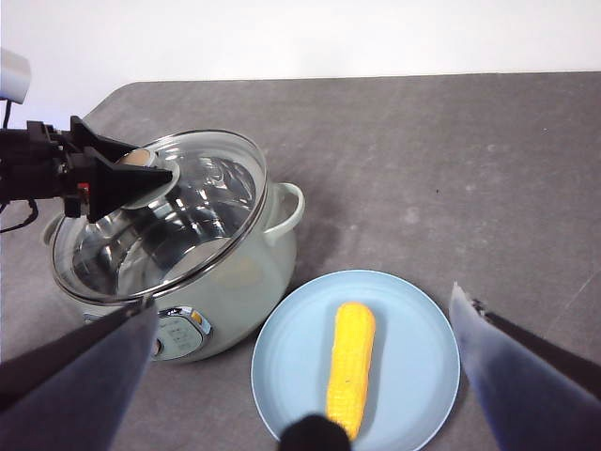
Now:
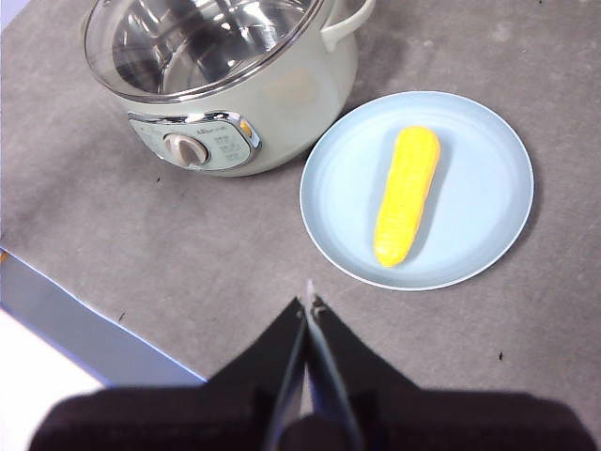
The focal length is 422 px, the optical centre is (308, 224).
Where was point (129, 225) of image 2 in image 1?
hidden
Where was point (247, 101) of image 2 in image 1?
[199, 294]
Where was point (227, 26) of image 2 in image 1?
[179, 223]
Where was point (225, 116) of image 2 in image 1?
[178, 310]
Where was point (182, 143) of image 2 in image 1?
hidden
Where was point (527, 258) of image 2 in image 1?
[468, 422]
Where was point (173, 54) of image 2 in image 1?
[127, 252]
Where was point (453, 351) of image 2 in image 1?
out of view
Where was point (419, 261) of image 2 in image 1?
[371, 436]
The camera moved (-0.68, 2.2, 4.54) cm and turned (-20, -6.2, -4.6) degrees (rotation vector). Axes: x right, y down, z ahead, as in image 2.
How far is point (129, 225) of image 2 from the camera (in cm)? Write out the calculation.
In image 1: hidden, so can't triangulate
Depth ≈ 47.1 cm
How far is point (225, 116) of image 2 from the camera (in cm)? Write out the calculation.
In image 1: (178, 310)
Lens distortion: small
Without the rotation = (178, 310) rotated by (20, 6.2, 4.6) degrees = (227, 152)
Parallax in y = 152 - 116 = 36 px
Pixels from centre = 152 - 224 = -72 px
Depth = (focal length * move down - pixels from centre * move ahead) / parallax = (422 * 2.2 - (-72) * 4.54) / 36 = (928.4 - (-326.88)) / 36 = 1255.28 / 36 = 34.9 cm
